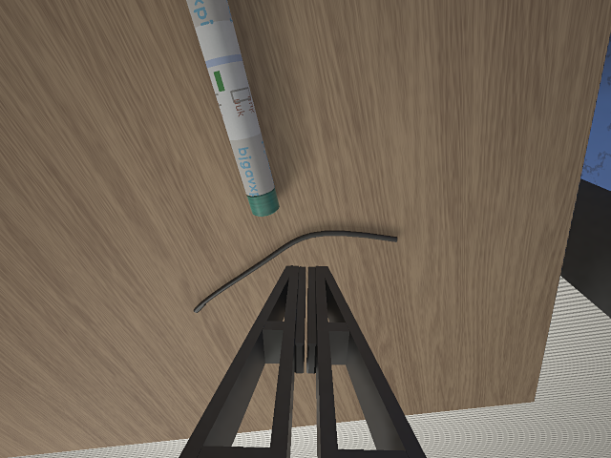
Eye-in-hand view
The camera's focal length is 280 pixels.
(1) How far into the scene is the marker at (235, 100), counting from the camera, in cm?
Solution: 13.4 centimeters
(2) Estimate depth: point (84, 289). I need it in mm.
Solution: 218 millimeters
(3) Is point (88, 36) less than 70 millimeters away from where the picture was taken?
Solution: No
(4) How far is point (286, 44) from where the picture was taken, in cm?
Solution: 13.6 centimeters
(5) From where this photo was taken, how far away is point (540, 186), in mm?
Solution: 166 millimeters
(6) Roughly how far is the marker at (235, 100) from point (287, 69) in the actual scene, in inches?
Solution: 1.2 inches
